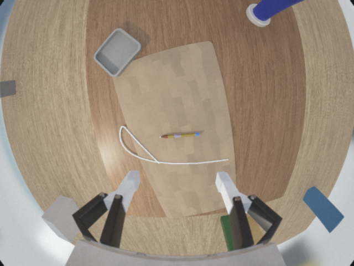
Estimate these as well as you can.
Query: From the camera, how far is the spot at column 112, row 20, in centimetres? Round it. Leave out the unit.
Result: 30
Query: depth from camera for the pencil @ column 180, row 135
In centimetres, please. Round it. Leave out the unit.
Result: 41
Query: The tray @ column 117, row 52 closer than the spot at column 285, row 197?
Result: Yes.
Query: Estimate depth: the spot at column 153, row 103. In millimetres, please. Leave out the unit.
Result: 389
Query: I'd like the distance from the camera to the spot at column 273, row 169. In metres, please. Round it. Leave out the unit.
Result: 0.46
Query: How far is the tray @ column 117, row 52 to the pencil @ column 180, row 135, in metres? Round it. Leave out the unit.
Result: 0.33
